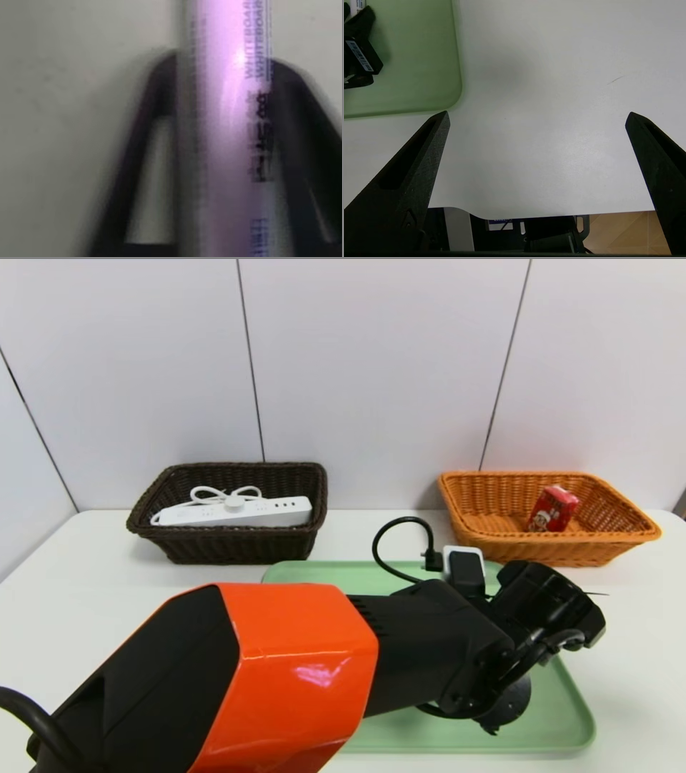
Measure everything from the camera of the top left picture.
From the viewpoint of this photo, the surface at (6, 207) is 12.3 centimetres away.
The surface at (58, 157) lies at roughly 12.4 centimetres from the camera.
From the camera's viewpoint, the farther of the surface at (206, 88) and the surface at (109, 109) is the surface at (206, 88).
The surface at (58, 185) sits 12.4 centimetres from the camera.
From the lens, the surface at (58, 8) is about 12.6 centimetres away.
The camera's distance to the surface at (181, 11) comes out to 12.7 centimetres.
